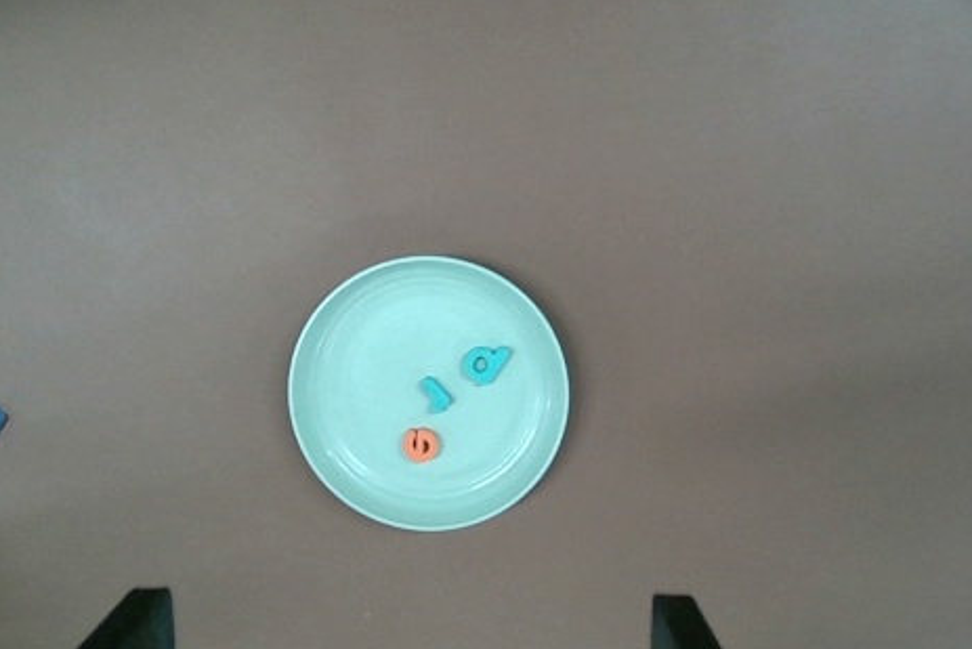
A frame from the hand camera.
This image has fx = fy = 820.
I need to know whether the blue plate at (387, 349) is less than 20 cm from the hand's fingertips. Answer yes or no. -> No.
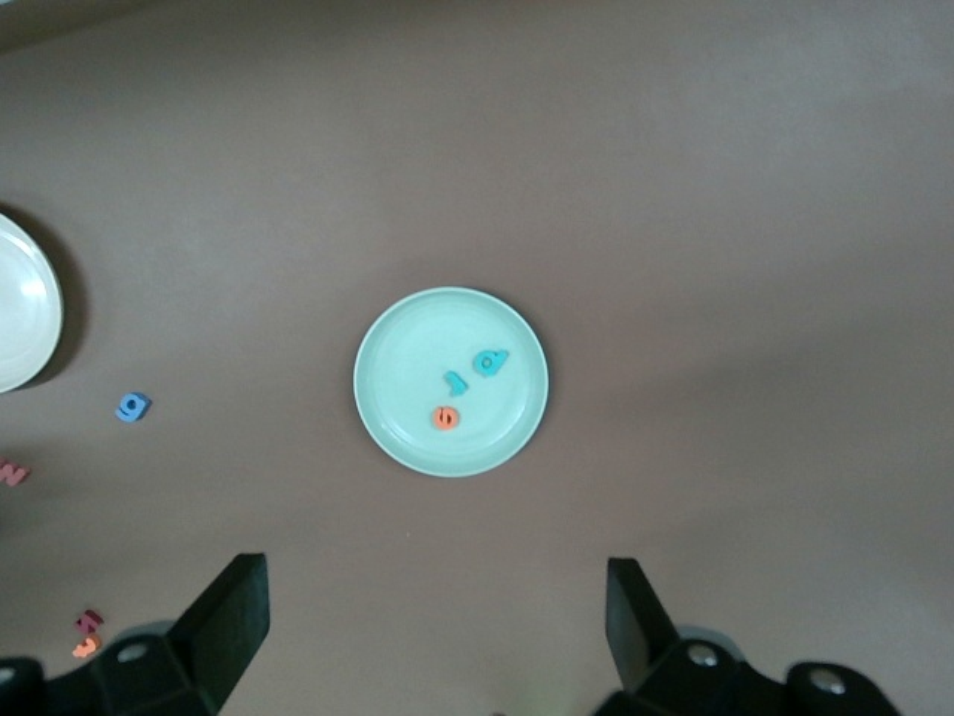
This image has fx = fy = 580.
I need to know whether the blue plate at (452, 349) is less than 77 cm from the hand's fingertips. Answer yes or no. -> Yes.
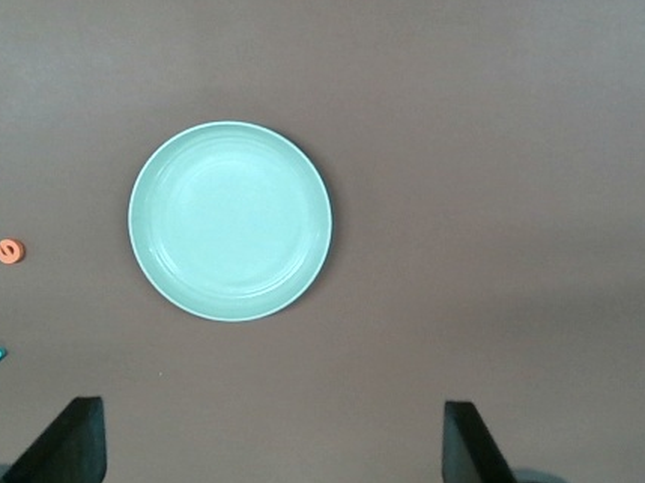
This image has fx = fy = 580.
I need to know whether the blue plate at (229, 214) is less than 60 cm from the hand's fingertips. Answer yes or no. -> Yes.
